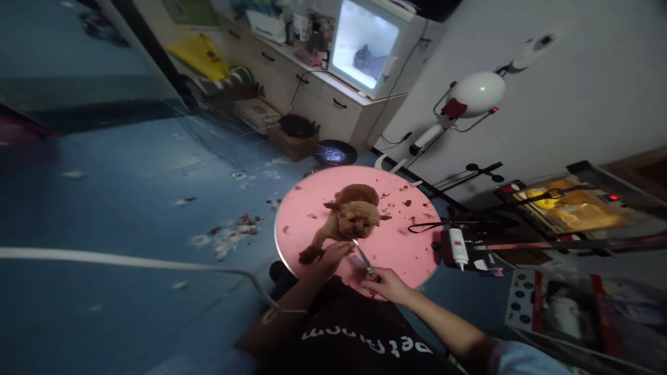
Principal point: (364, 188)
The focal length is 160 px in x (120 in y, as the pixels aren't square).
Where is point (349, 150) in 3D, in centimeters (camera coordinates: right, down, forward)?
(-11.2, -37.9, 122.3)

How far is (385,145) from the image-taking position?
186.6cm

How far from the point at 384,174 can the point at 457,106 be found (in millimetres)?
563

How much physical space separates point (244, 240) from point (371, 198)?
124.9 centimetres

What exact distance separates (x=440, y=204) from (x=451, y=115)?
1.381 meters

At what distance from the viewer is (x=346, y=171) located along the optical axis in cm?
79.3

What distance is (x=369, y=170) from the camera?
2.760 ft

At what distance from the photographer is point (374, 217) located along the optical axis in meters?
0.443

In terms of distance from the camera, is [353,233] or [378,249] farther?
[378,249]

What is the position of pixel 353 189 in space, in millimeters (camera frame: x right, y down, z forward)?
(-38, 7, 613)

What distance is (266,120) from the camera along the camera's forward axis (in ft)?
4.802

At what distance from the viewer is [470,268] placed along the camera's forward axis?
0.572 m

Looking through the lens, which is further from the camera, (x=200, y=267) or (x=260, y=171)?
(x=260, y=171)

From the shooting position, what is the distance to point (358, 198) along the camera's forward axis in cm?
59.1

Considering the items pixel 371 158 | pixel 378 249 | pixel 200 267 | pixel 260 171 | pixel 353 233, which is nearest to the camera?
pixel 353 233

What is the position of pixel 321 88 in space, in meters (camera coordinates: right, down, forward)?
(-0.288, -0.894, 1.111)

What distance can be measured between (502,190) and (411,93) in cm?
125.8

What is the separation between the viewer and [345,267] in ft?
1.852

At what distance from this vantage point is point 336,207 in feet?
1.573

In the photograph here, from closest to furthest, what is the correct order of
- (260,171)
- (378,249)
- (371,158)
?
1. (378,249)
2. (260,171)
3. (371,158)

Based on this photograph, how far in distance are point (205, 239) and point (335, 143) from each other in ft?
4.509

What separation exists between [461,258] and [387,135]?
1.607 m

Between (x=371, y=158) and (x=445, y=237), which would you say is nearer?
(x=445, y=237)
